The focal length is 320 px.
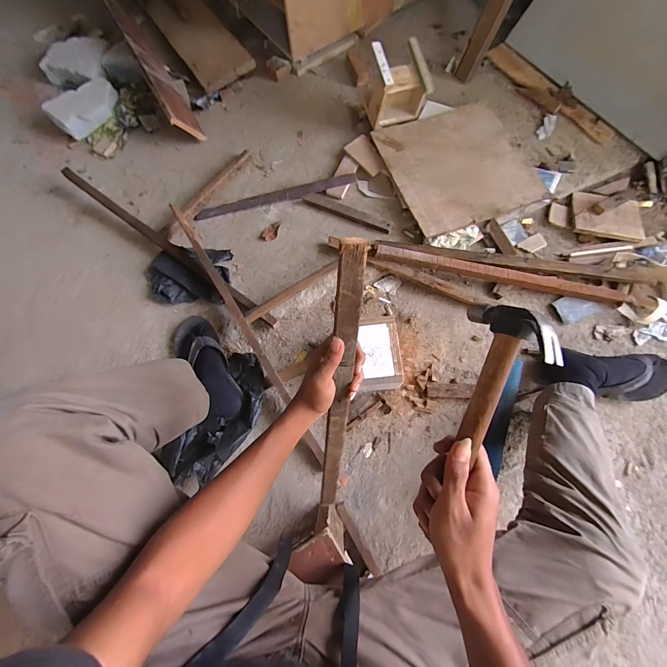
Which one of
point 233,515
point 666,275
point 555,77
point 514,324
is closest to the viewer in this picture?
point 514,324

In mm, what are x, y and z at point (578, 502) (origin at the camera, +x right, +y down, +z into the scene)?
(375, 259, 496)

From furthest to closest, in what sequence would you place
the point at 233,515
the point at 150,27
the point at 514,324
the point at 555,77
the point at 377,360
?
1. the point at 150,27
2. the point at 555,77
3. the point at 377,360
4. the point at 233,515
5. the point at 514,324

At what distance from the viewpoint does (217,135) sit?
1.017m

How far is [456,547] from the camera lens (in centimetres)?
29.0

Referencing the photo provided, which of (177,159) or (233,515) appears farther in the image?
(177,159)

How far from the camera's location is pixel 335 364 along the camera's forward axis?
40.0 centimetres

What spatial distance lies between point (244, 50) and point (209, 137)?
0.311 metres

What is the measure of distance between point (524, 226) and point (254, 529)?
105.0 cm

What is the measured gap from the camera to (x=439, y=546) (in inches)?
11.89

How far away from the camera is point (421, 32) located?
3.736 ft

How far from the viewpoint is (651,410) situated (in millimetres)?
767

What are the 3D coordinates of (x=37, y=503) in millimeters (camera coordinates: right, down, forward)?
(-279, 160, 305)

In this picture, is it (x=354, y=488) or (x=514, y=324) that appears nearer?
(x=514, y=324)

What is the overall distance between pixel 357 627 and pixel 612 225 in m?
1.085

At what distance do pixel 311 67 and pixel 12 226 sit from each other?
1.041 m

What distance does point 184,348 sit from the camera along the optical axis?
805 mm

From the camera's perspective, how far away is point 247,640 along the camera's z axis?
37.9 cm

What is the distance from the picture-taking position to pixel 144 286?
86.6 cm

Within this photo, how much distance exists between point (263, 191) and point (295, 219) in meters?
0.152

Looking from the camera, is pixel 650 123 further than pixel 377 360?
Yes

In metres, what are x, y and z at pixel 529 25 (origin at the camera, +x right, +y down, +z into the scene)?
(0.608, -0.957, 1.006)
